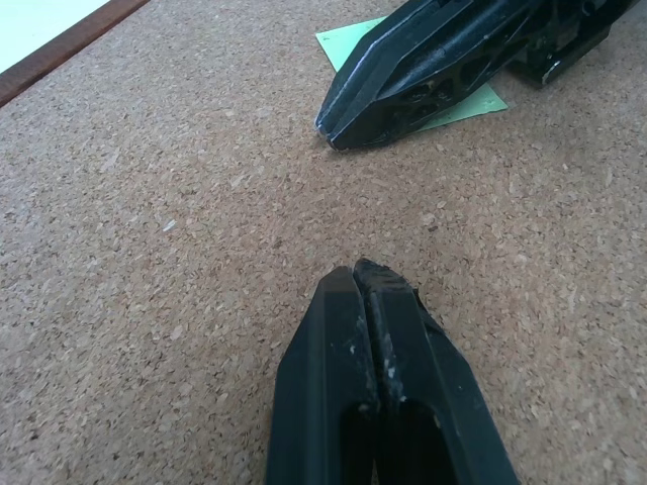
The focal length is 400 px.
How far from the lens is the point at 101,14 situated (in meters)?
0.201

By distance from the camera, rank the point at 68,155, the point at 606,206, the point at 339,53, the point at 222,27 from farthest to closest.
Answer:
1. the point at 222,27
2. the point at 339,53
3. the point at 68,155
4. the point at 606,206

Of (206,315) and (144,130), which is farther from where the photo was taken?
(144,130)

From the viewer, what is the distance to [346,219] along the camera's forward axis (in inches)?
4.59

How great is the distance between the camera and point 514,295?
0.099 metres

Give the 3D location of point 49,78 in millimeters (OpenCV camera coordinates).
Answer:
(-122, -75, 174)

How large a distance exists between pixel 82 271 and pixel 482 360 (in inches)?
4.35

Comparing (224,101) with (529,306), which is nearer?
(529,306)

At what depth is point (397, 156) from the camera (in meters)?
0.129

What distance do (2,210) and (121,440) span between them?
3.66 inches

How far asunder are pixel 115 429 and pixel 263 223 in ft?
0.208

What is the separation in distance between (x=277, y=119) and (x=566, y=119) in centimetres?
9.9

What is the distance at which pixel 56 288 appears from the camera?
11.1 cm

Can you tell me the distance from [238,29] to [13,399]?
16.8cm

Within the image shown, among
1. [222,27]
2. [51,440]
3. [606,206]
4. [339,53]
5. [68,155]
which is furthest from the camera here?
[222,27]

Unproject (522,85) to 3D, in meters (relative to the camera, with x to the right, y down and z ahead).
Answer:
(0.073, -0.059, 0.144)

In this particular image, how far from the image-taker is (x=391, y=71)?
0.366ft

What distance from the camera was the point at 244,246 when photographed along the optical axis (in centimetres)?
11.4

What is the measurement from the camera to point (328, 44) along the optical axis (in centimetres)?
17.0

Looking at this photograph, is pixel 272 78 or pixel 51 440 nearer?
pixel 51 440

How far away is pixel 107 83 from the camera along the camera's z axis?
6.59 inches

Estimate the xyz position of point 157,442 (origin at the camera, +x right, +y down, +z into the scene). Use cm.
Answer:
(-3.7, 4.3, 8.7)

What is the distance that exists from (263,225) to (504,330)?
7.0 centimetres
